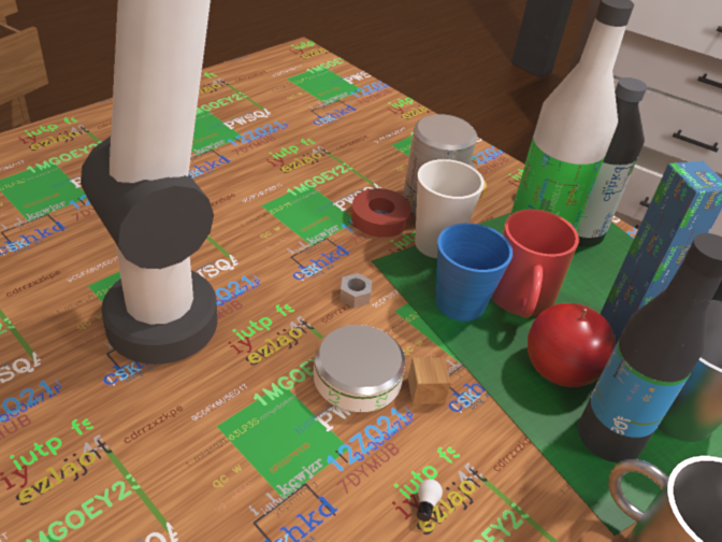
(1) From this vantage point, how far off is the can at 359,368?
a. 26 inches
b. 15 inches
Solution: a
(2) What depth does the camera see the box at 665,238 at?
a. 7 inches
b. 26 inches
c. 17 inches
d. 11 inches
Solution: b
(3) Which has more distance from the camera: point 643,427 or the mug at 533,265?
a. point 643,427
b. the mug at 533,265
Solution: b
